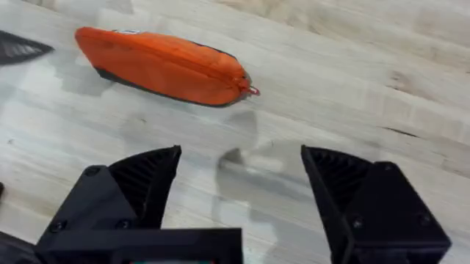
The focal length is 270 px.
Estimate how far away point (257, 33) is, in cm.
41.4
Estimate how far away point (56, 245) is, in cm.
9.8
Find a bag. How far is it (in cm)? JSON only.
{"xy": [157, 62], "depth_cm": 33.2}
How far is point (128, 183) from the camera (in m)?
0.138
